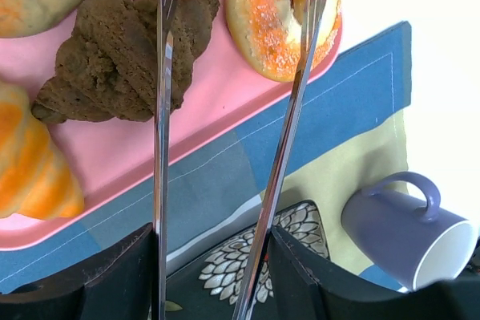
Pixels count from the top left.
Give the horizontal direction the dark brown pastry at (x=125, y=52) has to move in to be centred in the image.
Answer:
Right
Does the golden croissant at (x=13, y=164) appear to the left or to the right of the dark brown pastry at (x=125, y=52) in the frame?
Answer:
Left
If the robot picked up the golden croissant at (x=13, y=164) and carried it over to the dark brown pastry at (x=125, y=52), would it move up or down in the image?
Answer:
Up
